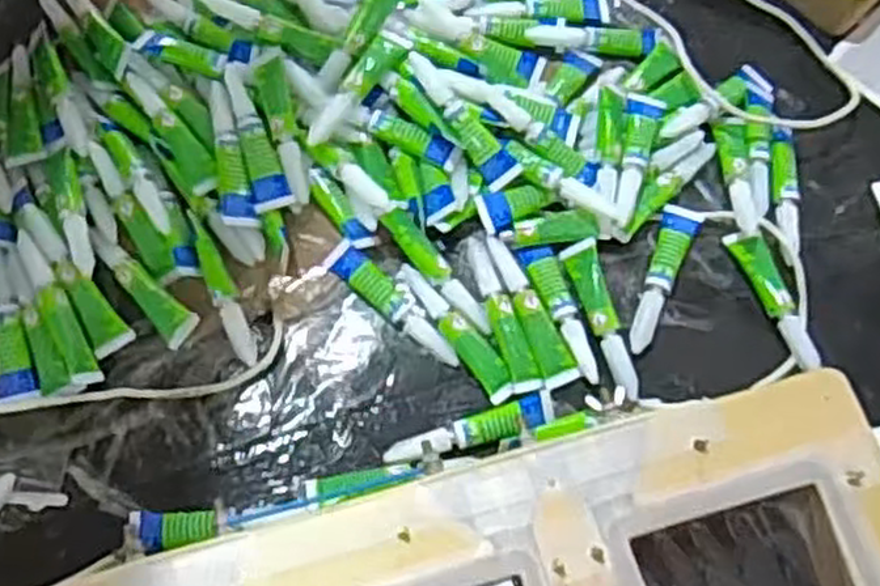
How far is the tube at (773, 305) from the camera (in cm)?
48.2
